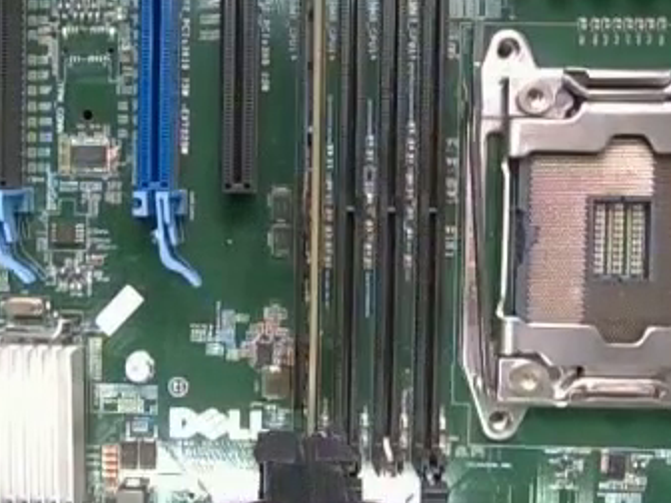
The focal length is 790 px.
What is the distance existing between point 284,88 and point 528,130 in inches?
2.42

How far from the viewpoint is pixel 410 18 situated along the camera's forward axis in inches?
7.83

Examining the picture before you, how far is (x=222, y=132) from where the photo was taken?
0.196 meters

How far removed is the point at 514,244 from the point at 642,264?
32 mm

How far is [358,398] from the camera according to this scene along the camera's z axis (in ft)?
0.670

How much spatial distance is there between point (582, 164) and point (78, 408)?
0.142 meters

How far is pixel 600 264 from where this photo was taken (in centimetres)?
20.5

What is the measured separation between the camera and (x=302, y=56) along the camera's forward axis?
19.9 cm

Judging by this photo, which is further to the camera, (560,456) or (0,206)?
(560,456)

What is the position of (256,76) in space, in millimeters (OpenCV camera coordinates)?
(-20, -45, 198)

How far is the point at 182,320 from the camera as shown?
203mm

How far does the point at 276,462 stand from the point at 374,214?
8.1cm

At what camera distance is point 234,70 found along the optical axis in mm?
194

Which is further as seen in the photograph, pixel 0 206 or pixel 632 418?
pixel 632 418

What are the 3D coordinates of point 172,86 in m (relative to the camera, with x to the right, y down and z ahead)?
(-0.041, -0.041, 0.193)

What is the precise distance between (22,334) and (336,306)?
8.3cm

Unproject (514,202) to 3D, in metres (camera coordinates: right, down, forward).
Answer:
(0.044, -0.012, 0.203)

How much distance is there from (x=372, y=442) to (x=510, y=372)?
39mm

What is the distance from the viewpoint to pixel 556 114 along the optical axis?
20.1 centimetres

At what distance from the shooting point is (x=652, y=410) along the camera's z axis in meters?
0.210

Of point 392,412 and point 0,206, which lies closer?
point 0,206
